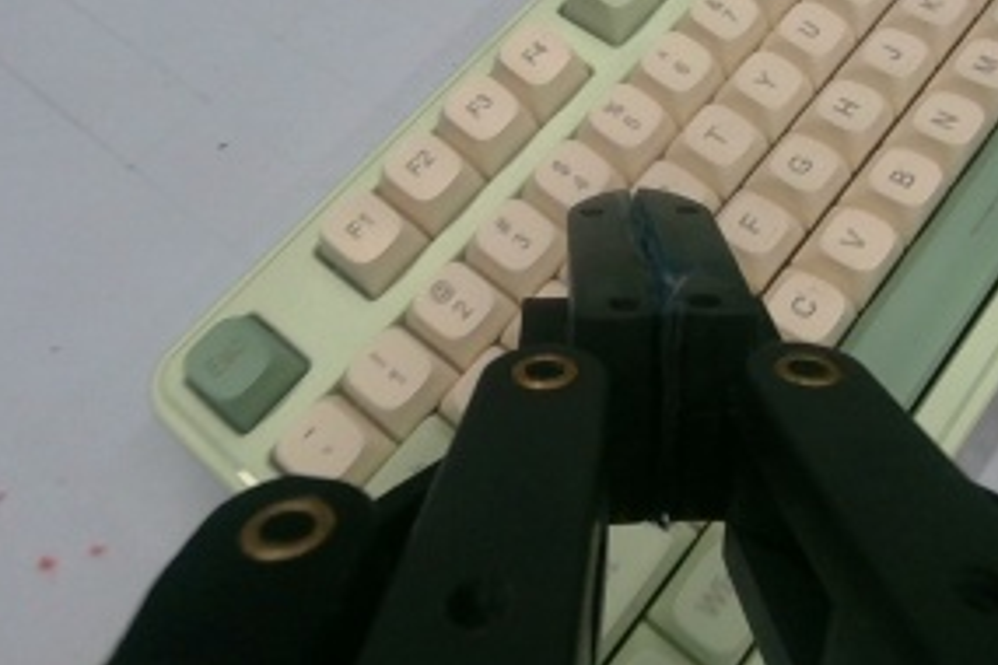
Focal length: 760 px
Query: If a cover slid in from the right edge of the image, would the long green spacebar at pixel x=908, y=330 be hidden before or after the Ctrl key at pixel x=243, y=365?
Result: before
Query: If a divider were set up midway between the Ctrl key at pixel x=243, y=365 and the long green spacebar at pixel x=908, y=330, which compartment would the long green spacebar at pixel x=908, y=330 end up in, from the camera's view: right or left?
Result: right
